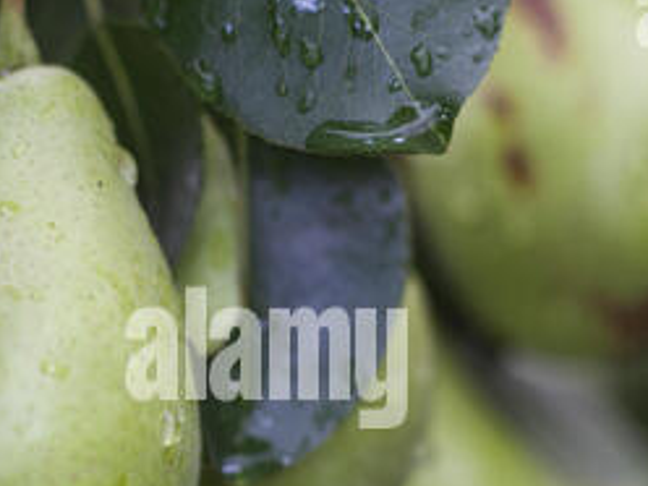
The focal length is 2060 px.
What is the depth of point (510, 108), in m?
0.484
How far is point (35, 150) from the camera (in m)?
0.336
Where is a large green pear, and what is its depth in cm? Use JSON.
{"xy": [27, 408], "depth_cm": 31.7}
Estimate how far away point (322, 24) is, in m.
0.337
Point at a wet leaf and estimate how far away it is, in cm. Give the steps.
Pixel: (314, 273)
Edges: (254, 476), (348, 160)
Size in the image = √((348 - 254)² + (476 - 160)²) = 330 px
Real size ≈ 6.1 cm
Depth = focal length · real size / size in the image = 2060 · 6.1 / 330 = 38.1 cm
